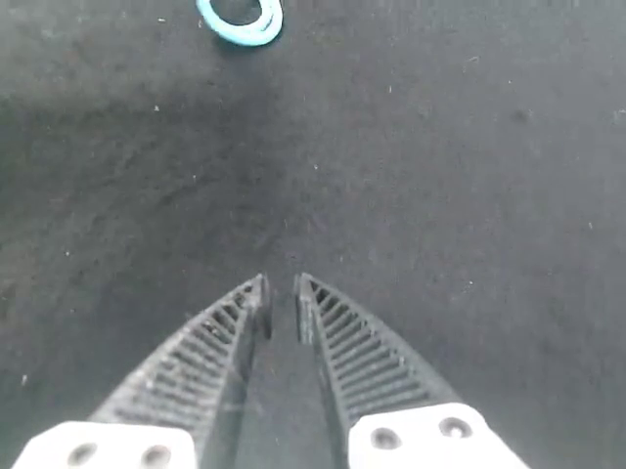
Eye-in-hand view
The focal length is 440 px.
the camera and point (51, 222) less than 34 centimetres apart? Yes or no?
Yes
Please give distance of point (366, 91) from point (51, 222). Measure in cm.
They're about 16.6 centimetres apart.
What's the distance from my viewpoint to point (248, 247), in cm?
Maybe 19.9 centimetres.
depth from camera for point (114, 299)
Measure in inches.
Roughly 7.2 inches.
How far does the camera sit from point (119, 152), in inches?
It's about 8.3 inches away.
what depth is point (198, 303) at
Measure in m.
It's roughly 0.187 metres from the lens.
